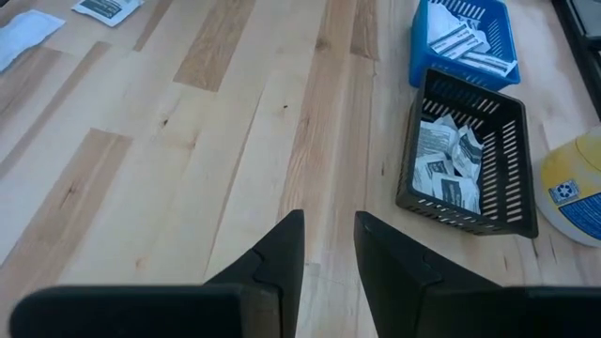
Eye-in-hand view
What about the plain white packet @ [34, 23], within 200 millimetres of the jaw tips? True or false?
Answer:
false
